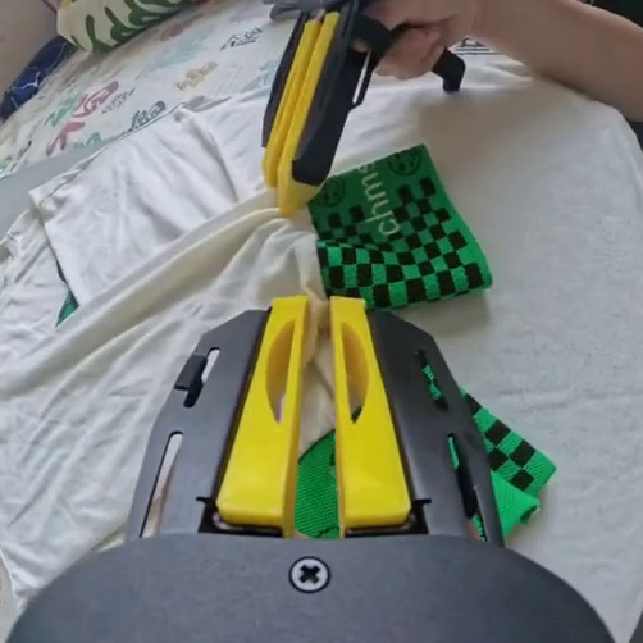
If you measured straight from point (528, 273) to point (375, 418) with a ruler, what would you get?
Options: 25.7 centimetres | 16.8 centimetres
16.8 centimetres
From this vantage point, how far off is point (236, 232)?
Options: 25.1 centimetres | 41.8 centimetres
25.1 centimetres
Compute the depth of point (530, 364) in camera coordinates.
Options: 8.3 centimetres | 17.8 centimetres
17.8 centimetres
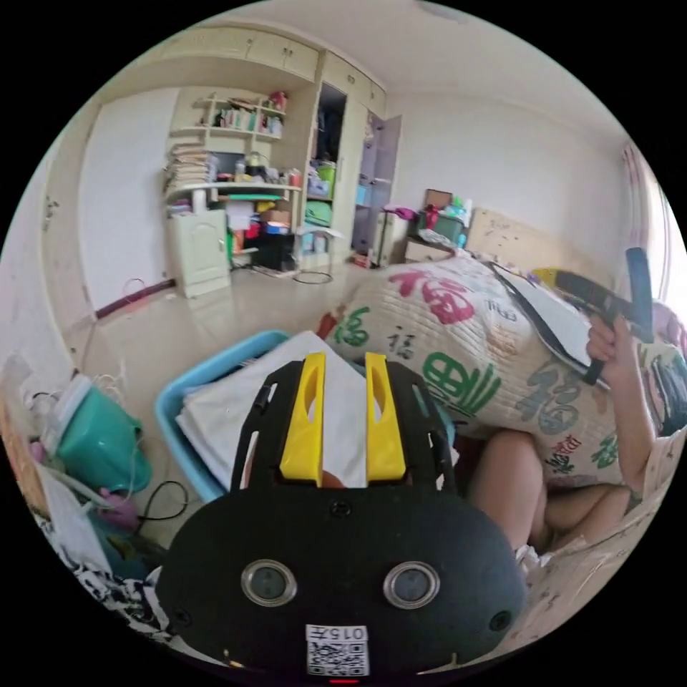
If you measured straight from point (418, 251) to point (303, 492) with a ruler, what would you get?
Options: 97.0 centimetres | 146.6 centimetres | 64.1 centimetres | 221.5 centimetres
221.5 centimetres
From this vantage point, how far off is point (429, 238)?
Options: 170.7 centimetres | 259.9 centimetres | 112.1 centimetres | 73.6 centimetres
170.7 centimetres
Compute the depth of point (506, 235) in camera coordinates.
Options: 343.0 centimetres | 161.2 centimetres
161.2 centimetres
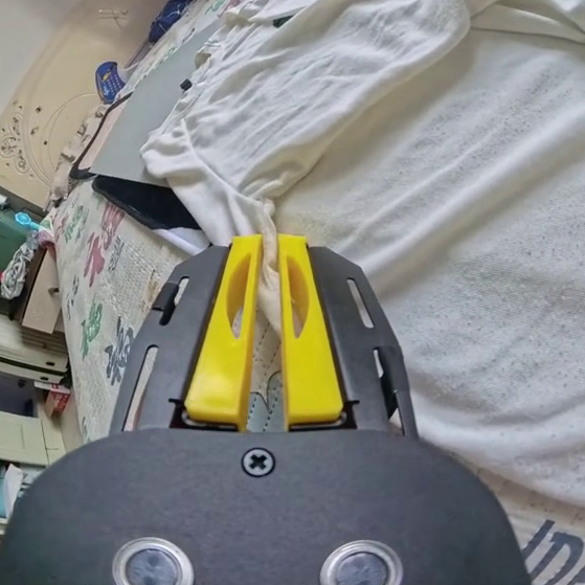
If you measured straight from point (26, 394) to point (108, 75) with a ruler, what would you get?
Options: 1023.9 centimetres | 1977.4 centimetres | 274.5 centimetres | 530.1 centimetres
274.5 centimetres
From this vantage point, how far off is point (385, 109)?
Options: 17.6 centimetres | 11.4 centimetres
17.6 centimetres
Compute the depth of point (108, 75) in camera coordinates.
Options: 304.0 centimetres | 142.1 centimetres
142.1 centimetres
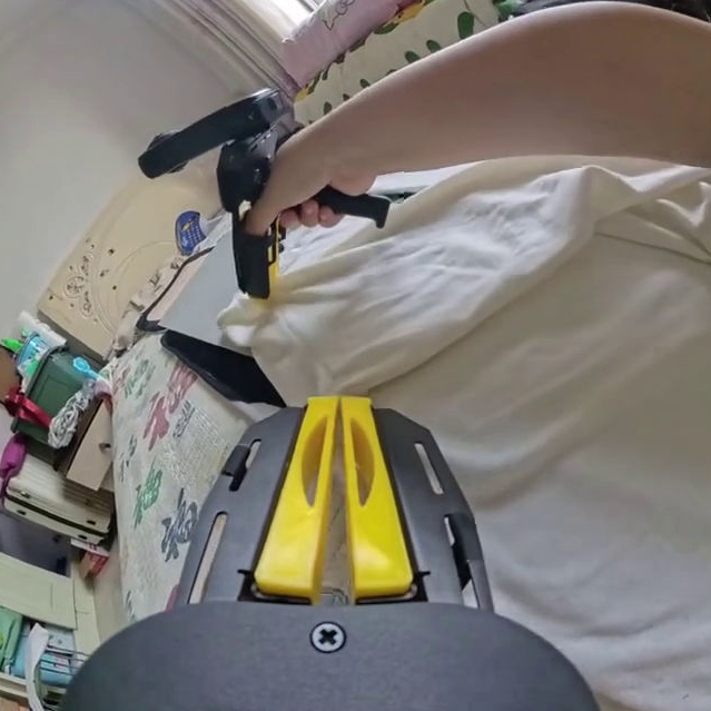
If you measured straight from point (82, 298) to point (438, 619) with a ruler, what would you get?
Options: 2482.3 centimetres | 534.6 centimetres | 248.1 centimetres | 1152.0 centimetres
248.1 centimetres
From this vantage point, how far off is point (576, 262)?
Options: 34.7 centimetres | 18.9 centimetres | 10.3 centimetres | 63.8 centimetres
18.9 centimetres
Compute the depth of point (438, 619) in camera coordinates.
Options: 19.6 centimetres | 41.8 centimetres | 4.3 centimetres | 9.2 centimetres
4.3 centimetres
